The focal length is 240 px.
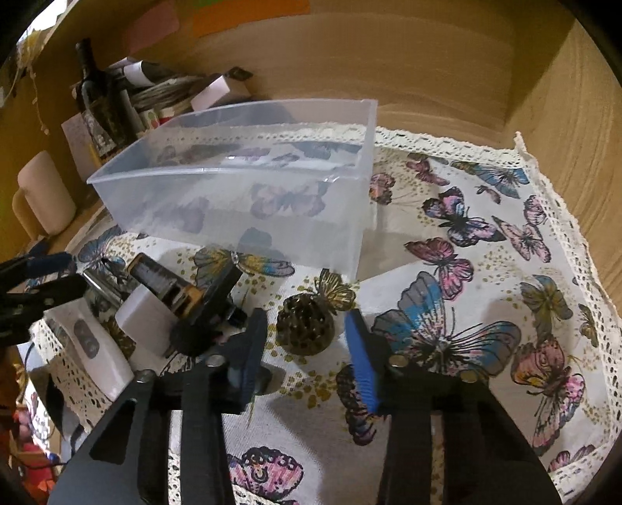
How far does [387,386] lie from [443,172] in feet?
0.834

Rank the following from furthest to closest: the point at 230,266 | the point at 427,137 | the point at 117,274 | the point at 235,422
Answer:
the point at 427,137 → the point at 117,274 → the point at 230,266 → the point at 235,422

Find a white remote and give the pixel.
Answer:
(89,350)

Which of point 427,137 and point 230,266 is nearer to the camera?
point 230,266

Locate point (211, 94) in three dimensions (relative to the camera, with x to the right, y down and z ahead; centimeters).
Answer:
(-14.0, -24.6, 28.0)

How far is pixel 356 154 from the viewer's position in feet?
0.874

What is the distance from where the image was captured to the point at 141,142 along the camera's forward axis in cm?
20.9

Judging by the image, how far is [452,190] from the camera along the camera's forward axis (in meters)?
0.206

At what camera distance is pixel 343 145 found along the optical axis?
0.282 m

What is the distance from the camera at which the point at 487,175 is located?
222mm

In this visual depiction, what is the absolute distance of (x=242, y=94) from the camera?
31.1 cm

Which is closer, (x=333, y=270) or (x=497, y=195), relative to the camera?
(x=333, y=270)

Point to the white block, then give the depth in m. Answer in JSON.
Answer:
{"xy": [144, 311], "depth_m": 0.108}

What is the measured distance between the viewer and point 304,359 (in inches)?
4.70

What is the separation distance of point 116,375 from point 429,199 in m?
0.287

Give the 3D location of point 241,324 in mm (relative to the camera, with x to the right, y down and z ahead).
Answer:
(-37, 39, 134)

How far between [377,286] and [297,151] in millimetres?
209

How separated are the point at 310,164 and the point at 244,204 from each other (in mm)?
150

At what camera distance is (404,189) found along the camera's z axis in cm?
21.2
